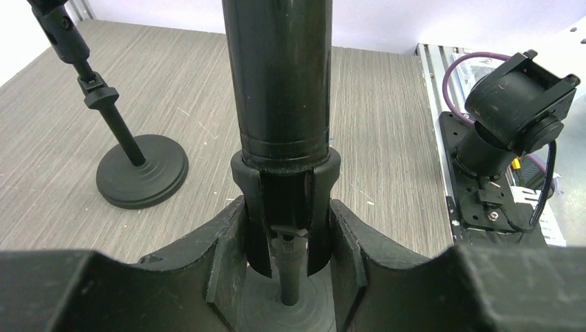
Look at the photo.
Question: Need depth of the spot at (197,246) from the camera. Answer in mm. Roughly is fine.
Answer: 84 millimeters

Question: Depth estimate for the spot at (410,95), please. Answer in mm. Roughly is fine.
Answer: 505 millimeters

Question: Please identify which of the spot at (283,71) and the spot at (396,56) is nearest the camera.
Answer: the spot at (283,71)

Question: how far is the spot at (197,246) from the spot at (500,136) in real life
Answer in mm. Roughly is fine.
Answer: 341 millimeters

